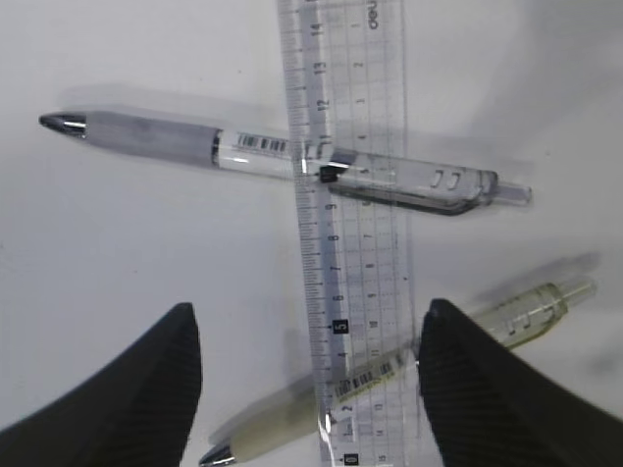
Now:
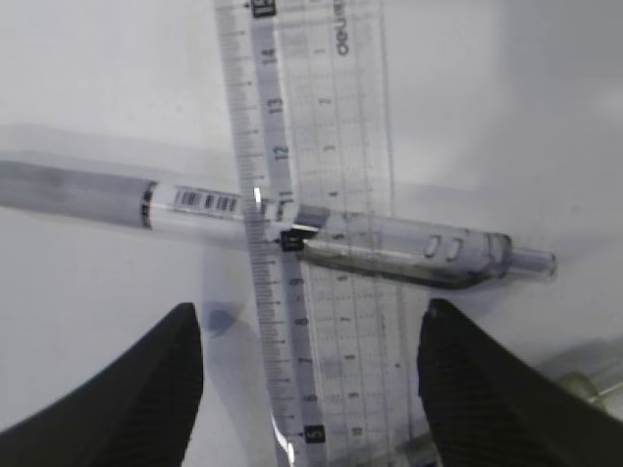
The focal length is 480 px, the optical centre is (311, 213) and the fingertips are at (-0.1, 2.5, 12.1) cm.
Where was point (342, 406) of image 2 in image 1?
[363, 306]
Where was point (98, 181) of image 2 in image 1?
[177, 127]
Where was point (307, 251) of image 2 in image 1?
[339, 183]
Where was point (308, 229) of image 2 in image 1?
[341, 165]
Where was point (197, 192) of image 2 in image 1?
[254, 137]
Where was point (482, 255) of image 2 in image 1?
[474, 186]
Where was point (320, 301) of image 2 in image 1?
[348, 222]
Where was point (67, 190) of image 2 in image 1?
[150, 136]
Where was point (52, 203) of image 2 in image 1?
[138, 146]
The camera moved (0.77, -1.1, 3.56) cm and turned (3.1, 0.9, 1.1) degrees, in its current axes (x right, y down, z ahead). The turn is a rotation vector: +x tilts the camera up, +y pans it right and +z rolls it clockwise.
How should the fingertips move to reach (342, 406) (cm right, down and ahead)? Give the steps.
Match in image 1: (363, 306)
Lens distortion: small
Without the rotation = (363, 306) rotated by (-3.1, -0.9, -1.1) degrees = (358, 332)
Disparity in y = 332 - 406 = -74 px
Pixels from centre = 332 - 213 = 119 px
Depth = (focal length × move down - pixels from centre × move ahead) / disparity = (480 × (-1.1) - 119 × 3.56) / (-74) = (-528 - 423.64) / (-74) = -951.64 / (-74) = 12.9 cm
Right of the camera = (x - centre x) × depth / focal length = (342 - 311) × 12.9 / 480 = 0.8 cm
Down from the camera = (y - centre y) × depth / focal length = (406 - 213) × 12.9 / 480 = 5.2 cm
From the fingertips = (right, down, depth) - fingertips = (0.8, 5.2, 12.9) - (-0.1, 2.5, 12.1) = (0.9, 2.7, 0.8) cm
Between the fingers? no
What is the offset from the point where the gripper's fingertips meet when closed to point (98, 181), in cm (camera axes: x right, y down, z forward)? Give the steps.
Match in image 1: (177, 127)
Lens distortion: small
Without the rotation = (177, 127) rotated by (-3.1, -0.9, -1.1) degrees = (169, 156)
Disparity in x = 169 - 98 = 71 px
Pixels from centre = 169 - 311 = -142 px
Depth = (focal length × move right - pixels from centre × move ahead) / disparity = (480 × 0.77 - (-142) × 3.56) / 71 = (369.6 - (-505.52)) / 71 = 875.12 / 71 = 12.3 cm
Right of the camera = (x - centre x) × depth / focal length = (98 - 311) × 12.3 / 480 = -5.5 cm
Down from the camera = (y - centre y) × depth / focal length = (181 - 213) × 12.3 / 480 = -0.8 cm
From the fingertips = (right, down, depth) - fingertips = (-5.5, -0.8, 12.3) - (-0.1, 2.5, 12.1) = (-5.4, -3.3, 0.2) cm
Between the fingers? no
